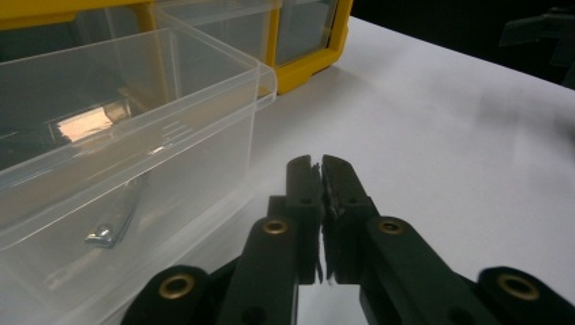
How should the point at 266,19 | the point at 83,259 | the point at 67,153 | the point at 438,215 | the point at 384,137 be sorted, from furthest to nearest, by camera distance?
the point at 384,137
the point at 266,19
the point at 438,215
the point at 83,259
the point at 67,153

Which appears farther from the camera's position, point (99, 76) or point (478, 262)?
point (478, 262)

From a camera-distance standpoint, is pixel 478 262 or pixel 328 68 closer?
pixel 478 262

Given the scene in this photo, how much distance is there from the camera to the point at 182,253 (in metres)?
0.172

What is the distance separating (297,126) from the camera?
283 mm

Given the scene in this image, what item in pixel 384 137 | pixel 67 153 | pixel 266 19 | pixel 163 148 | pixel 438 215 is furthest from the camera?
pixel 384 137

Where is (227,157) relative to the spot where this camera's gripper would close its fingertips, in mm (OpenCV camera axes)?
(-44, -10, 52)

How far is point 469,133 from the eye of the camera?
1.054 ft

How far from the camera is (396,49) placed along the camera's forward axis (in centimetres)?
47.7

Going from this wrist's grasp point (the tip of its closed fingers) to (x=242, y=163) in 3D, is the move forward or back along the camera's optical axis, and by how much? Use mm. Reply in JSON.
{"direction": "forward", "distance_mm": 69}

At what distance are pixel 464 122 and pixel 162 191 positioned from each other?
334mm

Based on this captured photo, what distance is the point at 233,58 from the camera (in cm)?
14.7

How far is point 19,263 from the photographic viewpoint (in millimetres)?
100

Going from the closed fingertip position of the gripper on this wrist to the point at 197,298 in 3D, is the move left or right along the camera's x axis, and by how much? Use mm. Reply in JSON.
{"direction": "left", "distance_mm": 27}

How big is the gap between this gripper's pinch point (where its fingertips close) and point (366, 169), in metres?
0.150

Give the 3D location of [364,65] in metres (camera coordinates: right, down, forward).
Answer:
(0.107, -0.137, 0.413)

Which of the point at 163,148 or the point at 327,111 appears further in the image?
the point at 327,111

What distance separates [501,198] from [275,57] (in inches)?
9.60

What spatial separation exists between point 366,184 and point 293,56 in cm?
17.0

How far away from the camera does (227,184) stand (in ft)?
0.618

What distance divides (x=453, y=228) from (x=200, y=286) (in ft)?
0.704

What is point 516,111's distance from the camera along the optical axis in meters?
0.373

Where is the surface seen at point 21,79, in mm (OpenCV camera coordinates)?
(-132, -41, 145)

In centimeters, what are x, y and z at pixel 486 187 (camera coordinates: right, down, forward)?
(17.5, 2.2, 25.8)

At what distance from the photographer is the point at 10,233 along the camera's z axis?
76 mm

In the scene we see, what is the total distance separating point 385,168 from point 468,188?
0.073 m

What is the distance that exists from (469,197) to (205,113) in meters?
0.232
